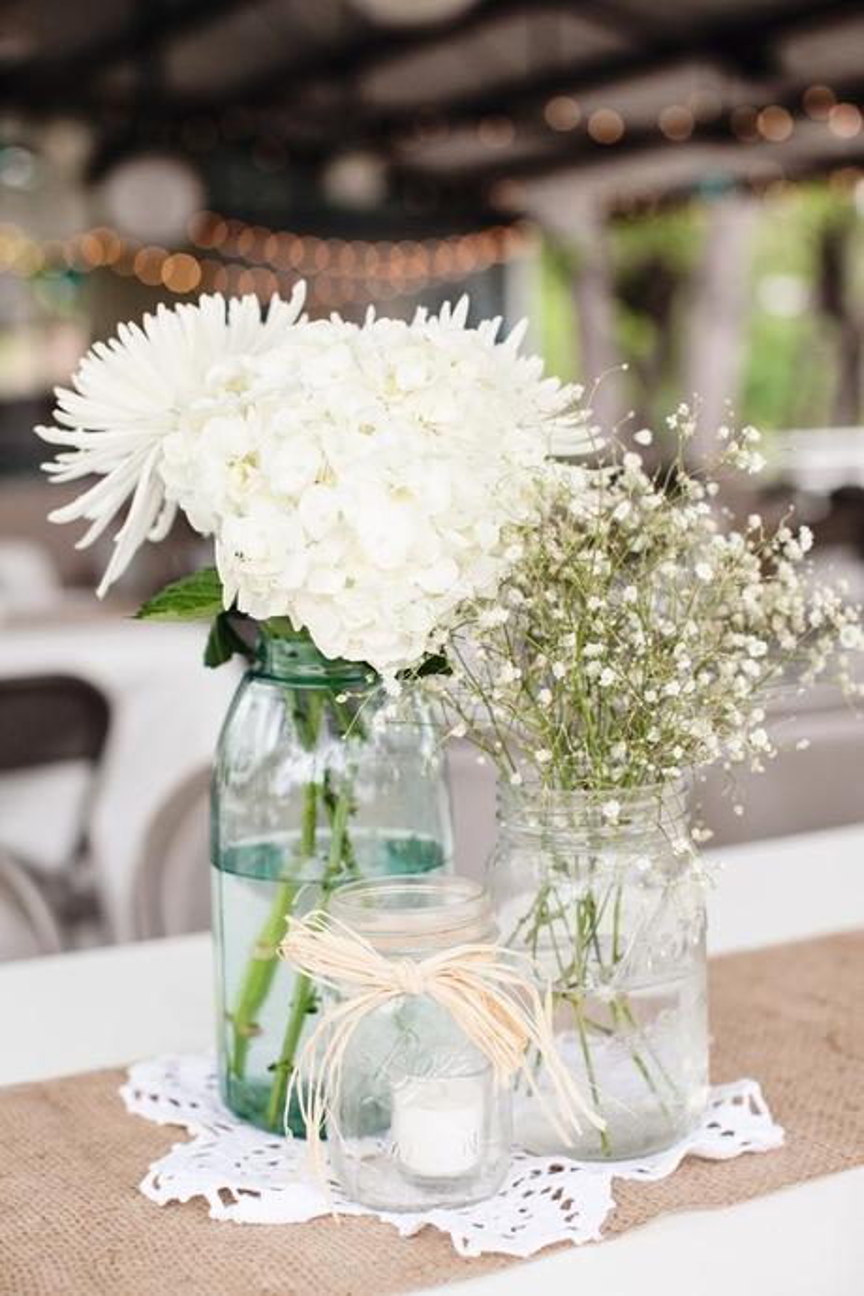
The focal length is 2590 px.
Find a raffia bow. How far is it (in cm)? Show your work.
Pixel: (449, 983)
Endpoints: (280, 956), (551, 1039)
Apparent size = sqrt((551 - 280)**2 + (1039 - 956)**2) = 283 px
True size ~ 12.1 cm
Depth = focal length * true size / apparent size = 2590 * 12.1 / 283 = 110.7 cm
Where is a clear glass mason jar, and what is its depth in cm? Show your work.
Pixel: (307, 844)
Endpoints: (239, 1114), (348, 663)
Apparent size = sqrt((348 - 239)**2 + (1114 - 663)**2) = 464 px
True size ~ 21.8 cm
Depth = focal length * true size / apparent size = 2590 * 21.8 / 464 = 121.7 cm
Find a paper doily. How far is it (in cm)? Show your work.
Pixel: (476, 1229)
Endpoints: (154, 1161), (780, 1144)
Apparent size = sqrt((780 - 154)**2 + (1161 - 1144)**2) = 626 px
True size ~ 28.2 cm
Depth = focal length * true size / apparent size = 2590 * 28.2 / 626 = 116.7 cm
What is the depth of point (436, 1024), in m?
1.124
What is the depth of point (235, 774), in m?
1.226
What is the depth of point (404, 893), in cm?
114.1
